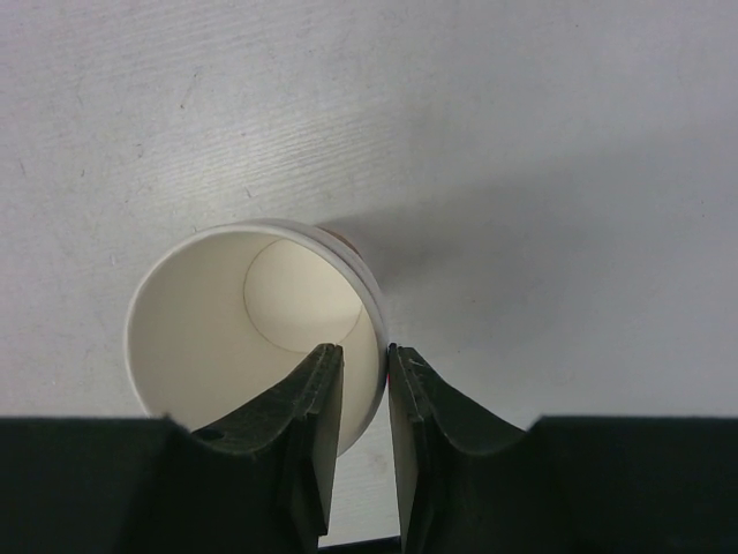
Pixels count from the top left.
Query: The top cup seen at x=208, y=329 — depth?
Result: Roughly 8 in from the viewpoint.
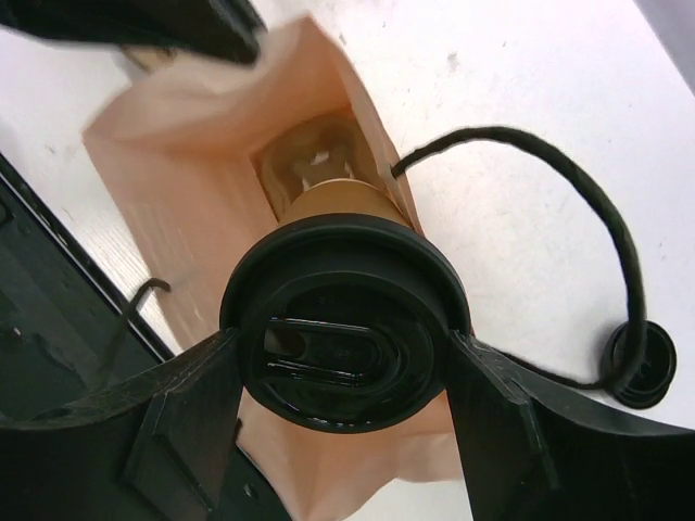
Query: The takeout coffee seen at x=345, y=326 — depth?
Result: Roughly 5 in from the viewpoint.
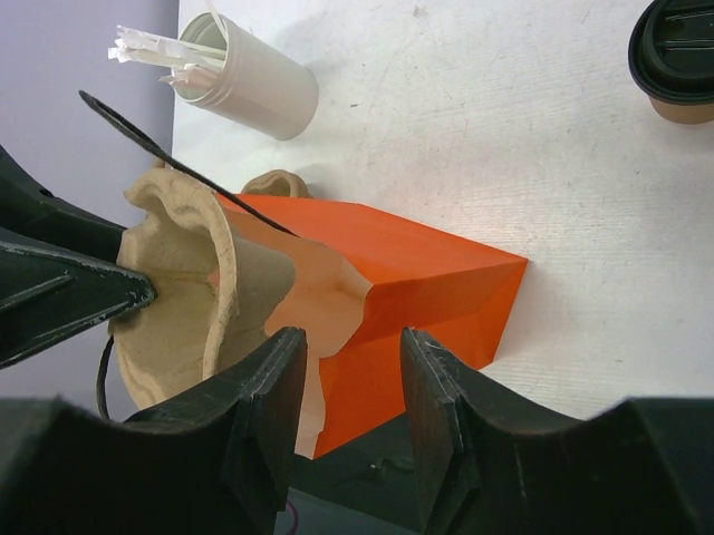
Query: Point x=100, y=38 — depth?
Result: Roughly 28 in from the viewpoint.
